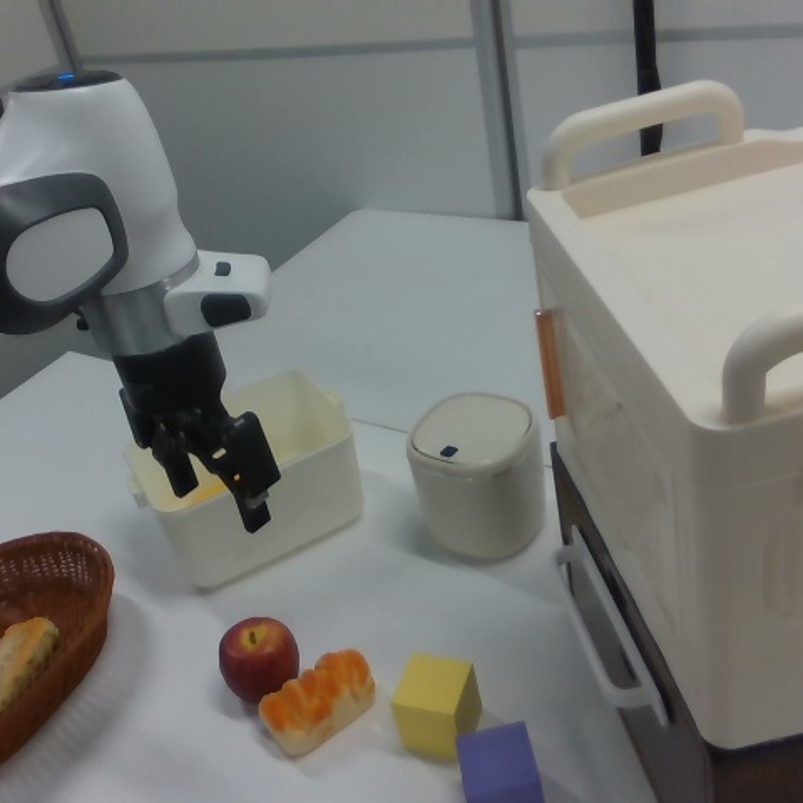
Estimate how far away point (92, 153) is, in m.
0.61
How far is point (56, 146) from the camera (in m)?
0.60
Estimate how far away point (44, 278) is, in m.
0.59
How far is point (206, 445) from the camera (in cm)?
74.6
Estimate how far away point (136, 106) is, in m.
0.64
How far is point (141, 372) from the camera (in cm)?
70.5
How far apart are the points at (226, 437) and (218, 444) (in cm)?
4.4
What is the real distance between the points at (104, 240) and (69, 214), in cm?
3.0
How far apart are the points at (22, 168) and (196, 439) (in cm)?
23.9
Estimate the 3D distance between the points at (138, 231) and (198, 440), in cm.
17.0
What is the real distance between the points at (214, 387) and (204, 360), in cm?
2.3
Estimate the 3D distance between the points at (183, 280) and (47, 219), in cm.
11.8
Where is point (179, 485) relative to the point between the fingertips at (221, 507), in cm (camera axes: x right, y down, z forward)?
-3.6, -1.6, 2.1
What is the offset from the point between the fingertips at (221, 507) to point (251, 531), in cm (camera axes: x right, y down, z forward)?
2.7, 1.3, -4.1
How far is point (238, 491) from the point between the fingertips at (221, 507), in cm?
7.2
